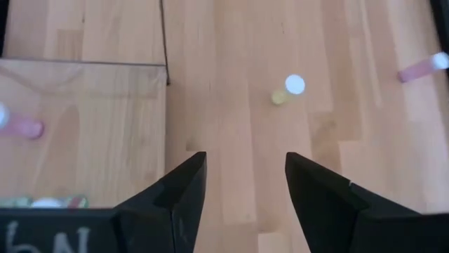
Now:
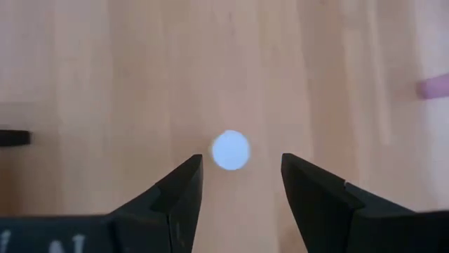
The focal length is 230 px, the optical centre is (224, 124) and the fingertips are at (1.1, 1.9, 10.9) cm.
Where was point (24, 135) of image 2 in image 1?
[169, 79]
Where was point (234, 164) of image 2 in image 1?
[299, 89]
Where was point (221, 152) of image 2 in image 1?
[290, 83]
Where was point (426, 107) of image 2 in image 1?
[404, 87]
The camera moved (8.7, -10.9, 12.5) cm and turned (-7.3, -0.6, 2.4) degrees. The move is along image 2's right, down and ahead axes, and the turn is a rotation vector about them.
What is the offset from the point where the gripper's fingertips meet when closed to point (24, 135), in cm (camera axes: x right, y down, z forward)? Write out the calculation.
Match in image 1: (169, 79)
Lens distortion: small
Corrected for the turn = (169, 79) rotated by (7.3, 0.6, -2.4) degrees = (167, 50)
Parallax in x = 167 - 24 = 143 px
Pixels from centre = 167 - 224 = -57 px
Depth = (focal length · move right - pixels from centre · move ahead) / parallax = (230 · 8.7 - (-57) · 12.5) / 143 = (2001 - (-712.5)) / 143 = 2713.5 / 143 = 19.0 cm
Right of the camera ≈ -16.8 cm
Down from the camera ≈ 0.9 cm
Offset = (right, down, depth) - fingertips = (-16.8, 0.9, 19.0) - (1.1, 1.9, 10.9) = (-17.9, -1.0, 8.1) cm
If I closed now, would that point be between the fingertips? no
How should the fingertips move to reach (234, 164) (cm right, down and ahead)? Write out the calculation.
Match in image 1: (299, 89)
Lens distortion: small
Corrected for the turn = (299, 89) rotated by (7.3, 0.6, -2.4) degrees = (302, 55)
Parallax in y = 55 - 164 = -109 px
Pixels from centre = 55 - 124 = -69 px
Depth = (focal length · move down - pixels from centre · move ahead) / parallax = (230 · (-10.9) - (-69) · 12.5) / (-109) = (-2507 - (-862.5)) / (-109) = -1644.5 / (-109) = 15.1 cm
Right of the camera = (x - centre x) · depth / focal length = (234 - 224) · 15.1 / 230 = 0.7 cm
Down from the camera = (y - centre y) · depth / focal length = (164 - 124) · 15.1 / 230 = 2.6 cm
Offset = (right, down, depth) - fingertips = (0.7, 2.6, 15.1) - (1.1, 1.9, 10.9) = (-0.4, 0.7, 4.2) cm
If I closed now, would that point be between the fingertips? no
